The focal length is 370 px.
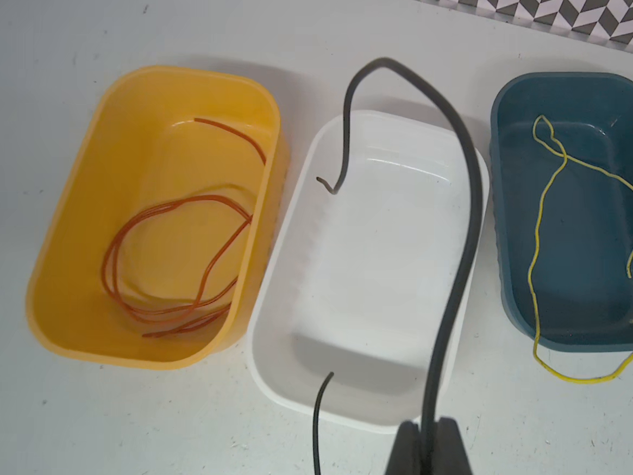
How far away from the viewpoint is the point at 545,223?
0.33m

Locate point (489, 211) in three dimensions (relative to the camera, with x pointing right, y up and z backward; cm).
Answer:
(17.9, 2.5, -34.7)

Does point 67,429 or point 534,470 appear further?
point 67,429

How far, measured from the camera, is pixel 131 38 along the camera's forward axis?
0.52 meters

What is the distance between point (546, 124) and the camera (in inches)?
14.21

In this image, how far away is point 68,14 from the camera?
0.55m

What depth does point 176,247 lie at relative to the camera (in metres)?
0.43

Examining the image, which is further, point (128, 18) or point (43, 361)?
point (128, 18)

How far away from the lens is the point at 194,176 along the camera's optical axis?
44.3 cm

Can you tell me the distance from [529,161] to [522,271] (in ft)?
0.39

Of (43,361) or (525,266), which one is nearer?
(525,266)

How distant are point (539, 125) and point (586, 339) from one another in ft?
0.73

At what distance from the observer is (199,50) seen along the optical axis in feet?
1.63

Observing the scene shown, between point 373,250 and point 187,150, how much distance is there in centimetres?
23.4

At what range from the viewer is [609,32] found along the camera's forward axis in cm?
36.2

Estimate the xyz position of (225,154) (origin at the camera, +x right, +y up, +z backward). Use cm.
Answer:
(-9.3, 8.6, -44.2)

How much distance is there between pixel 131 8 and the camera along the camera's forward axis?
1.752 ft

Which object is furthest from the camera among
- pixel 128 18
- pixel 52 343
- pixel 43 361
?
pixel 128 18

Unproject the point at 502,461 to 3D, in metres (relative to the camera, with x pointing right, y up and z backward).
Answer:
(0.159, -0.182, -0.287)

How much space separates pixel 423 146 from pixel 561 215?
16.0 cm

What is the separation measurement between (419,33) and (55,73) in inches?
17.23

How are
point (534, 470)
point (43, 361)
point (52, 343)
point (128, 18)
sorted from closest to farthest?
point (534, 470) < point (52, 343) < point (43, 361) < point (128, 18)

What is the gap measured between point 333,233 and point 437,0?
0.31 metres
